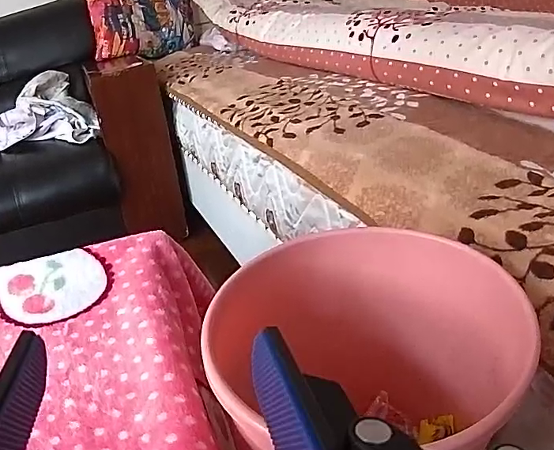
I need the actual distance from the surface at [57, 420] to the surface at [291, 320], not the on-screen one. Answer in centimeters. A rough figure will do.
20 centimeters

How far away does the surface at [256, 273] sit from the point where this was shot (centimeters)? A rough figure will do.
37 centimeters

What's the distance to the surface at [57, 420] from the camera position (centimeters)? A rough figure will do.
28 centimeters

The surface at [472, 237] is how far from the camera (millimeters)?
425 millimeters

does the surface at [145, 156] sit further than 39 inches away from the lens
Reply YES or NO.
YES

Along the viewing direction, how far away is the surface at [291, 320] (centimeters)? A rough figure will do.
39 centimeters

